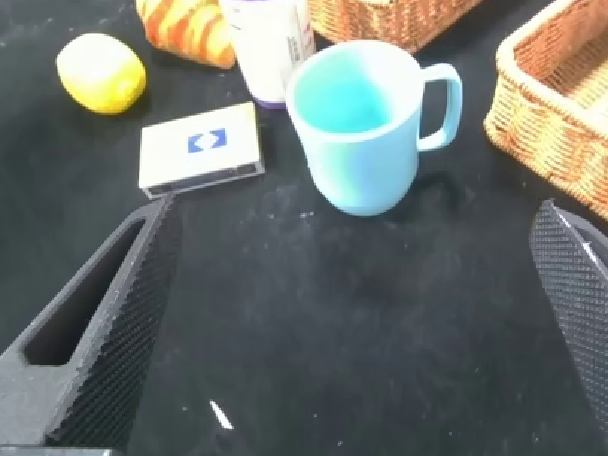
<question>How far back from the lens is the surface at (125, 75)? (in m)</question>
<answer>0.425 metres.</answer>
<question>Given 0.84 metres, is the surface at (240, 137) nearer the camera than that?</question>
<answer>Yes.</answer>
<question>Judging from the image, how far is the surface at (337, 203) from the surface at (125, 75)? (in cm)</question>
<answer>22.8 centimetres.</answer>
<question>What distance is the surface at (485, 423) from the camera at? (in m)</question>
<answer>0.265 metres.</answer>
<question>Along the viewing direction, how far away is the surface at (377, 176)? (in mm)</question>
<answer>304 millimetres.</answer>
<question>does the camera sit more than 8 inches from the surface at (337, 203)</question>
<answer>Yes.</answer>
